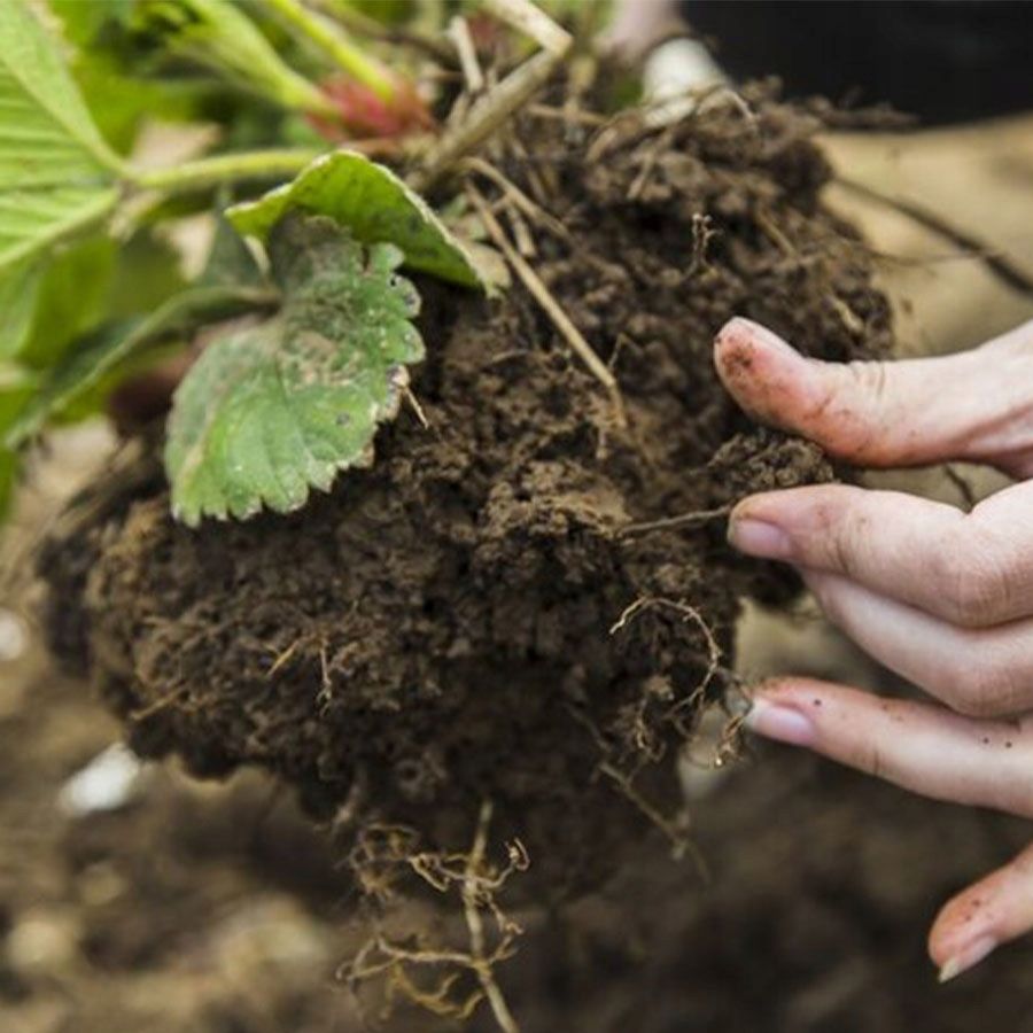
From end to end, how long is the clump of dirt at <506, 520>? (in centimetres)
15.6 centimeters

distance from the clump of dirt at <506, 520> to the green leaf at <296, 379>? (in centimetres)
4.6 centimeters

